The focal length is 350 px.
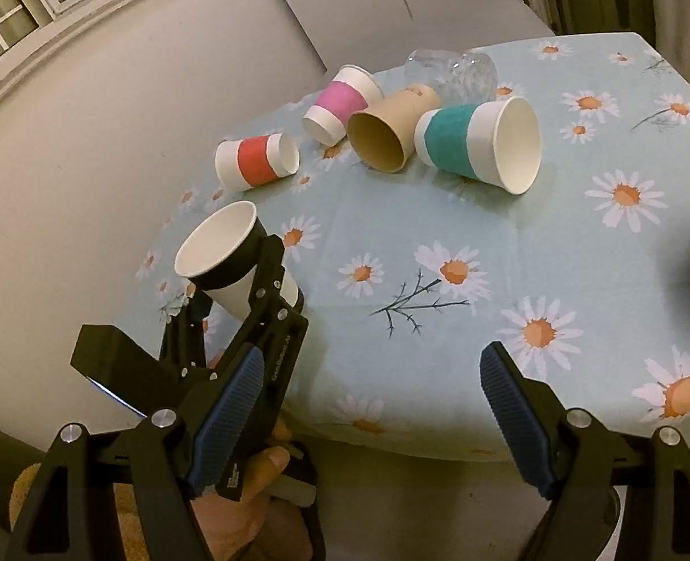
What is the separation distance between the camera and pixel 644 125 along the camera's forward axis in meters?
0.207

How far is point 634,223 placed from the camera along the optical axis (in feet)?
0.585

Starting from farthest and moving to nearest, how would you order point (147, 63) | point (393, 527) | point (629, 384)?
point (147, 63), point (393, 527), point (629, 384)

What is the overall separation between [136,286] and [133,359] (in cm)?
40.7

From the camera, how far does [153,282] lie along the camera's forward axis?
451 mm

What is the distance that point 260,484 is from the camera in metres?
0.181

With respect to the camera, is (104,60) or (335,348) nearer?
(335,348)

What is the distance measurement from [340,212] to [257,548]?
492 mm

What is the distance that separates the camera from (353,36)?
132.2 cm

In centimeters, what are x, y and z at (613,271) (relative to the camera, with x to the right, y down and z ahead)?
(16.8, -0.3, 17.3)

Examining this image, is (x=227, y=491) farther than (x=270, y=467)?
No

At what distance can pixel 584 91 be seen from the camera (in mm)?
265

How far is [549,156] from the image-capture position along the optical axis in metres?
0.246

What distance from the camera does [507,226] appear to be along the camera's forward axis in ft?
0.763

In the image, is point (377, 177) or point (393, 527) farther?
point (393, 527)

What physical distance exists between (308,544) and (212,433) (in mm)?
608

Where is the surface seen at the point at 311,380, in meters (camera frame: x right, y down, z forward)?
(-0.025, 0.071, 0.241)

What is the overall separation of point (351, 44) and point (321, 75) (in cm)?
23.3

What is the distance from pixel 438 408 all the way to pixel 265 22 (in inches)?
60.96

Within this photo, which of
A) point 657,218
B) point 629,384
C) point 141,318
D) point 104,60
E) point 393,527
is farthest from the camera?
point 104,60

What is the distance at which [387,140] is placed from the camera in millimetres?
317

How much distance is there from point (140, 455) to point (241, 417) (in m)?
0.037

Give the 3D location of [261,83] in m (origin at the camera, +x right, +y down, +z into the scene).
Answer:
(-0.334, -0.747, 1.170)
